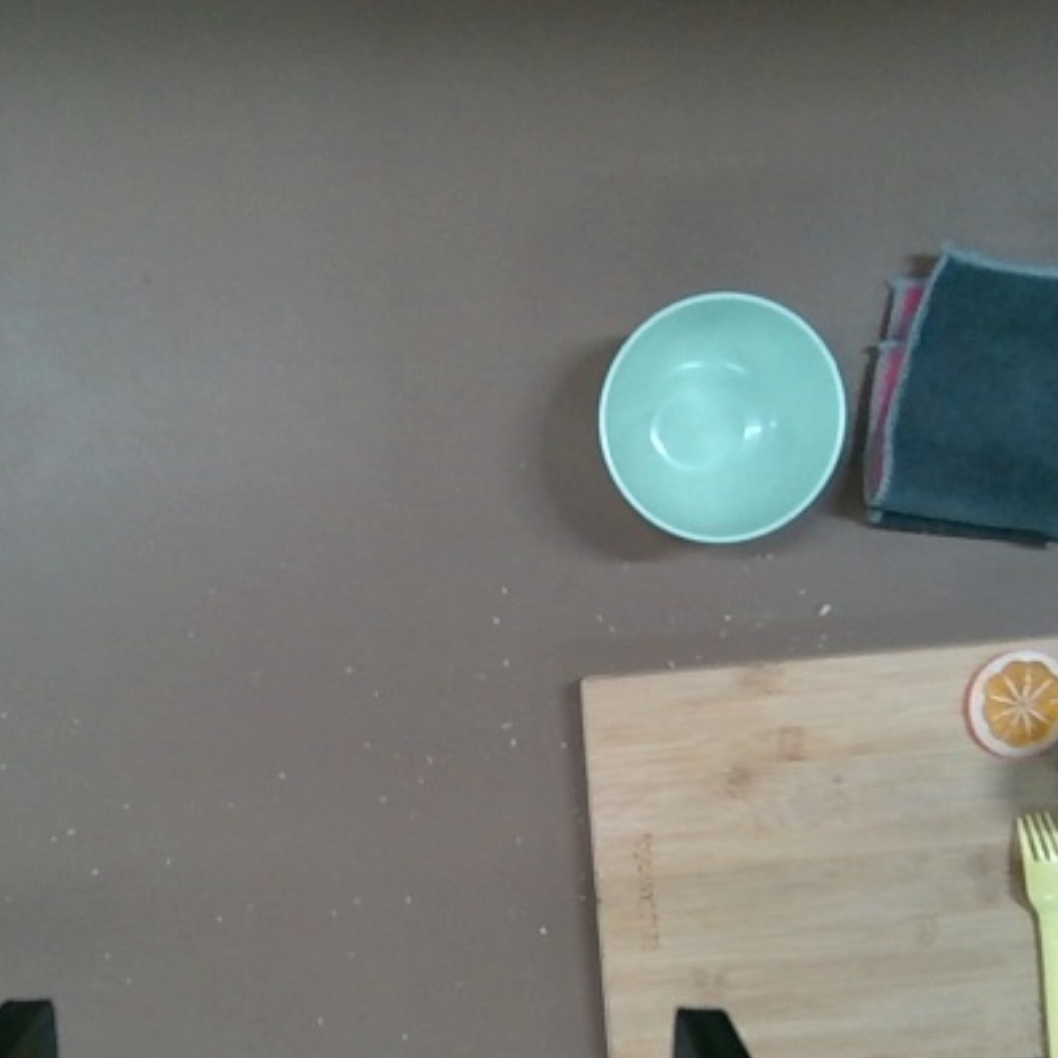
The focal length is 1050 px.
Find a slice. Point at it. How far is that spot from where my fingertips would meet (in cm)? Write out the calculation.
Where the fingertips would meet: pixel (375, 1032), depth ≈ 16.4 cm
Slice: pixel (1021, 694), depth ≈ 55.6 cm
Forward = object depth - fingertip depth = 55.6 - 16.4 = 39.2 cm
Right of the fingertips ≈ 32.0 cm
Down from the fingertips ≈ -3.7 cm
Distance = √(forward² + right² + down²) = √(39.2² + 32.0² + (-3.7)²) = 50.7 cm
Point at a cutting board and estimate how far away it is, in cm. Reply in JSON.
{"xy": [805, 865], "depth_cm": 57.4}
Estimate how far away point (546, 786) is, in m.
0.588
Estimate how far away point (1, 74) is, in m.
0.553
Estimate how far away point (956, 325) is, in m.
0.539
